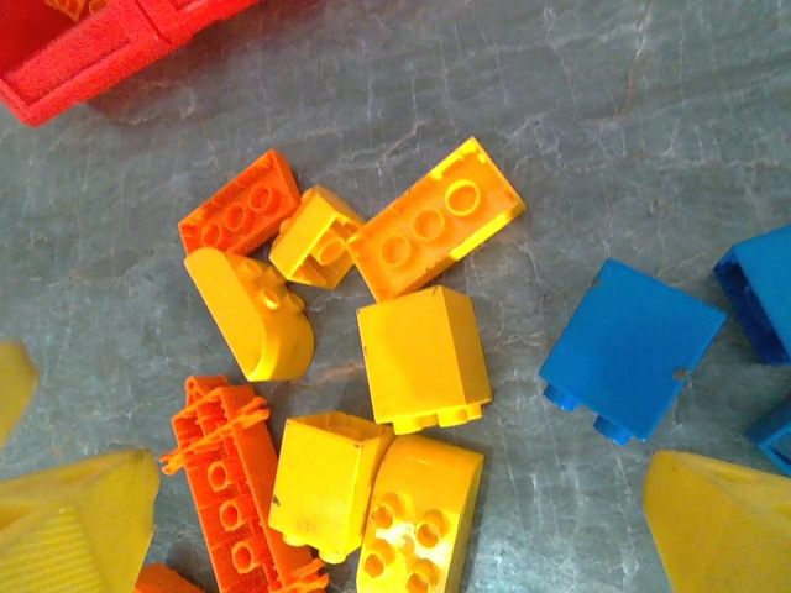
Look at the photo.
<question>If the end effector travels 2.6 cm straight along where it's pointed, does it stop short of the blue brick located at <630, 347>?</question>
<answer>yes</answer>
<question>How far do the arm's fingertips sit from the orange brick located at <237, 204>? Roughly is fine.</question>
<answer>roughly 17 cm</answer>
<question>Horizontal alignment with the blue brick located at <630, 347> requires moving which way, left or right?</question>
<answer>right</answer>
